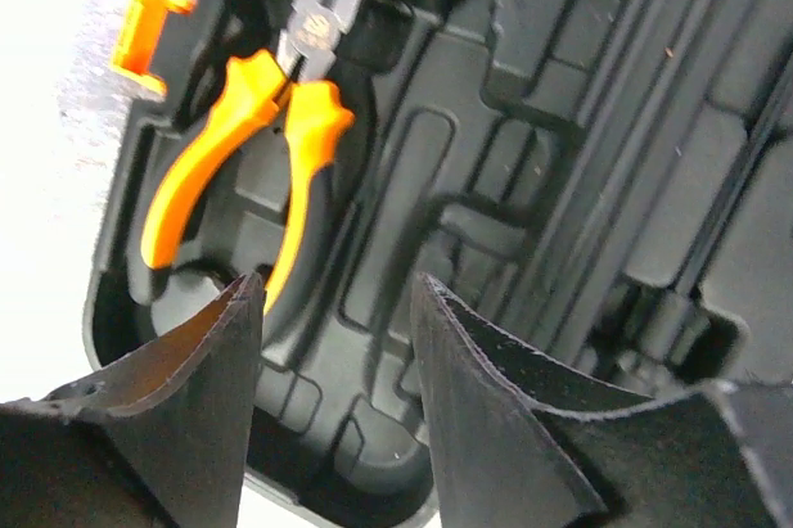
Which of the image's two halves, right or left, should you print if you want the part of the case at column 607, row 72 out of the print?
left
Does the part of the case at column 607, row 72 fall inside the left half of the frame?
no
